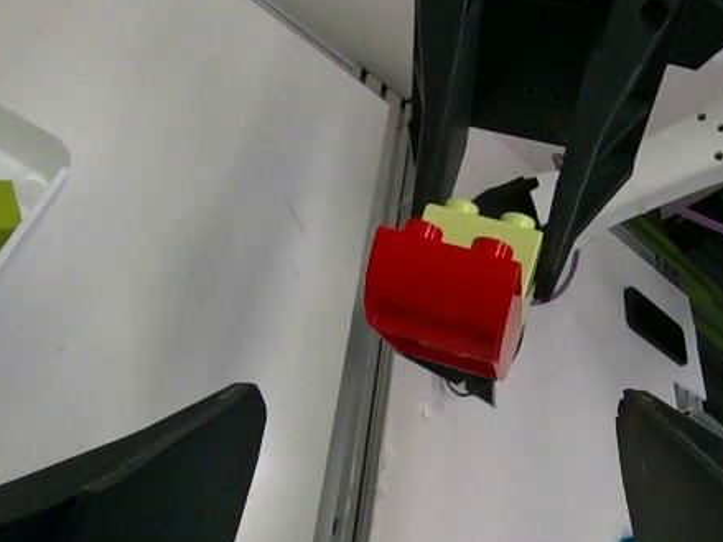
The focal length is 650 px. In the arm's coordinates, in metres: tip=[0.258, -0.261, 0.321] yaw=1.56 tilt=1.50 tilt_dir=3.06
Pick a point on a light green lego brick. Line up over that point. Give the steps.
Light green lego brick: at (455, 218)
Going straight down, the gripper lands at: (431, 402)
Gap right in the picture ≈ -0.003 m
Gap up in the picture ≈ 0.049 m
Picture right, in the arm's axes = (cos(yaw), sin(yaw)) = (cos(1.56), sin(1.56)) = (0.011, 1.000)
Picture up, in the arm's axes = (-sin(yaw), cos(yaw)) = (-1.000, 0.011)
Move = gap right × picture right + gap up × picture up = -0.003 × (0.011, 1.000) + 0.049 × (-1.000, 0.011) = (-0.049, -0.002) m
Goal = tip + move = (0.258, -0.261) + (-0.049, -0.002) = (0.209, -0.263) m
Length of the move = √((-0.049)² + (-0.002)²) = 0.049 m
Lined up before moving (within 0.02 m)? 0.049 ≥ 0.02, so no
